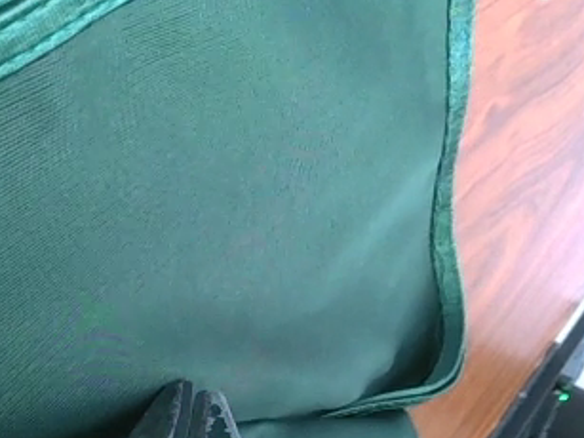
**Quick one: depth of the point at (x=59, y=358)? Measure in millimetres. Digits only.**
120

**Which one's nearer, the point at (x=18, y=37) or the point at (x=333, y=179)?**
point at (x=18, y=37)

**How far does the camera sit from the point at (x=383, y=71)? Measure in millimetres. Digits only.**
185

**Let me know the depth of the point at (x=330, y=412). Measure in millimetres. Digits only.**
225

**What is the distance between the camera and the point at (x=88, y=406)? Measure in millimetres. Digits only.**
130

